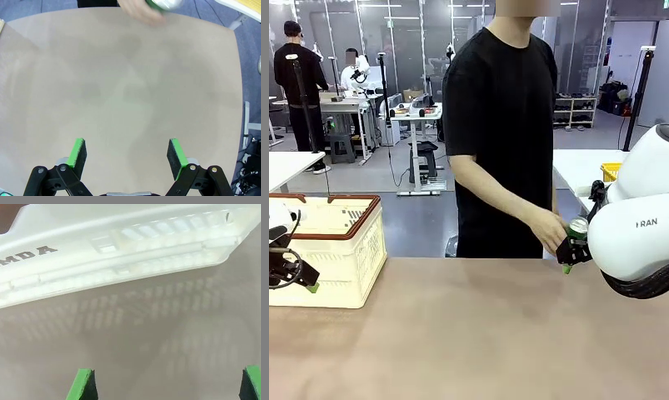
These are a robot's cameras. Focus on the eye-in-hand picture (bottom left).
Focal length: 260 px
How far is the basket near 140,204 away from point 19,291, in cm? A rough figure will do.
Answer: 16 centimetres or so.
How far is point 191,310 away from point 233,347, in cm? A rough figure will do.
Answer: 6 centimetres or so.
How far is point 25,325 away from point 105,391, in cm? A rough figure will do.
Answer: 12 centimetres or so.
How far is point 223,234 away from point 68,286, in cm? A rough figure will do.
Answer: 16 centimetres or so.
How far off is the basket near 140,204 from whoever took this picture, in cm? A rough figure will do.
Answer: 11 centimetres or so.
